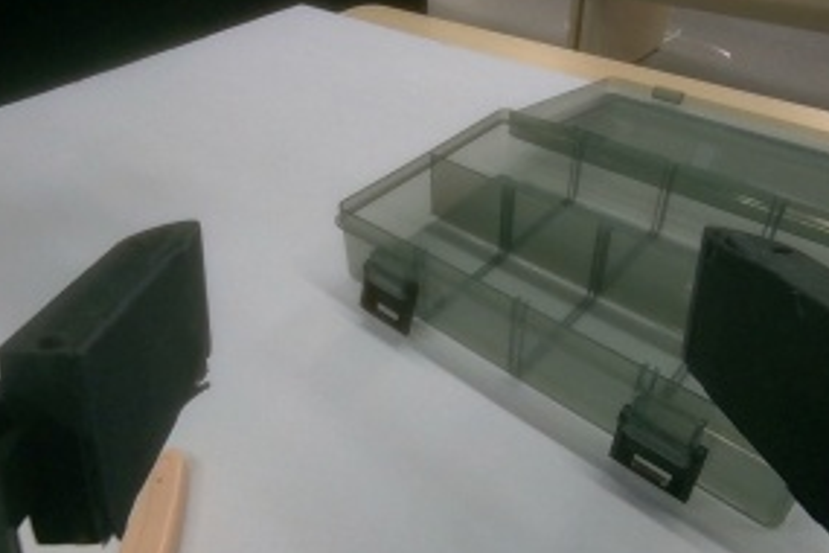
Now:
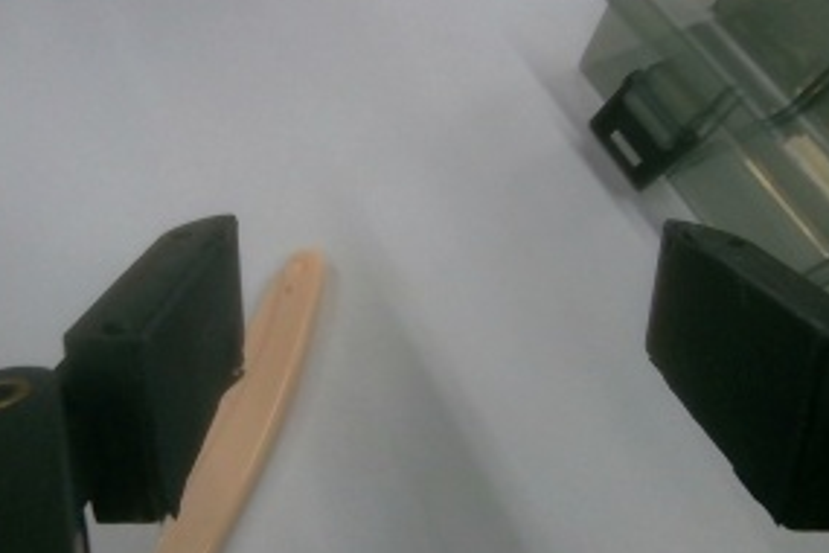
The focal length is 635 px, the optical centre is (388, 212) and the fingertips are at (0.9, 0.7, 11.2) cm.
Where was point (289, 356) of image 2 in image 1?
[165, 524]
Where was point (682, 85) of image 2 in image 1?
[391, 256]
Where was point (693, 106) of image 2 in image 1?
[402, 265]
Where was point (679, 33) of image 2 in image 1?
[395, 235]
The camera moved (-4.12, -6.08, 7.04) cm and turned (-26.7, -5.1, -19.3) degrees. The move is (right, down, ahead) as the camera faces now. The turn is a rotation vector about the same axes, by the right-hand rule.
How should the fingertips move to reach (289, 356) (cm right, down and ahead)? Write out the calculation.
Match in image 1: (165, 524)
Lens distortion: small
With the camera's turn undone = (165, 524) rotated by (26.7, 5.1, 19.3) degrees = (208, 137)
Shift in y = 137 - 356 = -219 px
Pixels from centre = 137 - 212 = -75 px
Depth = (focal length × move down - pixels from centre × move ahead) / shift = (635 × (-6.08) - (-75) × 7.04) / (-219) = (-3860.8 - (-528)) / (-219) = -3332.8 / (-219) = 15.2 cm
Right of the camera = (x - centre x) × depth / focal length = (289 - 388) × 15.2 / 635 = -2.4 cm
Down from the camera = (y - centre y) × depth / focal length = (356 - 212) × 15.2 / 635 = 3.4 cm
From the fingertips = (right, down, depth) - fingertips = (-2.4, 3.4, 15.2) - (0.9, 0.7, 11.2) = (-3.3, 2.7, 4.0) cm
Between the fingers? no
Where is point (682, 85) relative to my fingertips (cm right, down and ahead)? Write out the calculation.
Match in image 1: (391, 256)
Lens distortion: small
With the camera's turn undone = (391, 256) rotated by (26.7, 5.1, 19.3) degrees = (487, -40)
Shift in x = 487 - 682 = -195 px
Pixels from centre = 487 - 388 = 99 px
Depth = (focal length × move right - pixels from centre × move ahead) / shift = (635 × (-4.12) - 99 × 7.04) / (-195) = (-2616.2 - 696.96) / (-195) = -3313.16 / (-195) = 17.0 cm
Right of the camera = (x - centre x) × depth / focal length = (682 - 388) × 17.0 / 635 = 7.9 cm
Down from the camera = (y - centre y) × depth / focal length = (85 - 212) × 17.0 / 635 = -3.4 cm
From the fingertips = (right, down, depth) - fingertips = (7.9, -3.4, 17.0) - (0.9, 0.7, 11.2) = (7.0, -4.1, 5.8) cm
Between the fingers? no
